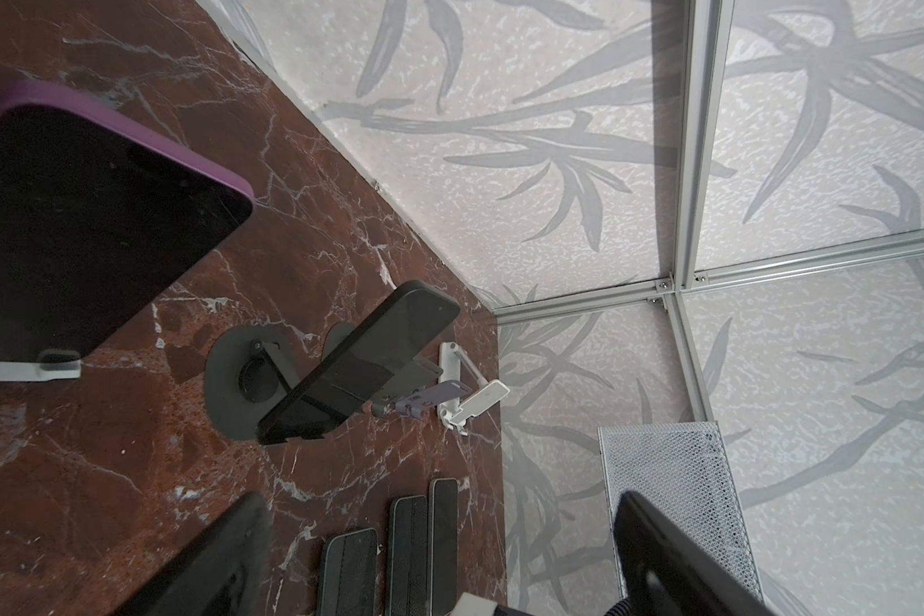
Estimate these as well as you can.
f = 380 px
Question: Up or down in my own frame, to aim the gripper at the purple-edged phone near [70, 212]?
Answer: up

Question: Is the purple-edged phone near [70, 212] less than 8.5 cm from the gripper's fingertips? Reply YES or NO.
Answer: NO

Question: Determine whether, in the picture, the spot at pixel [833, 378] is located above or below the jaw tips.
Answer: above

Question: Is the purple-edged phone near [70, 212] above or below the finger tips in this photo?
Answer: above

